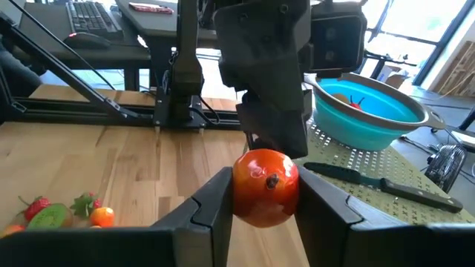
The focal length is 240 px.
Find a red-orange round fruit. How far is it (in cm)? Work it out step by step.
Location: (265, 186)
Endpoints: (266, 148), (266, 227)
Size in pixels = 227 - 148 = 79 px
Actual size: about 3.1 cm
Distance = focal length * actual size / size in pixels = 240 * 3.1 / 79 = 9.4 cm
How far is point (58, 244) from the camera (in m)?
0.033
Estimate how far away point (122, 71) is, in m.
0.826
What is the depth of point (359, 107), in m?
0.457
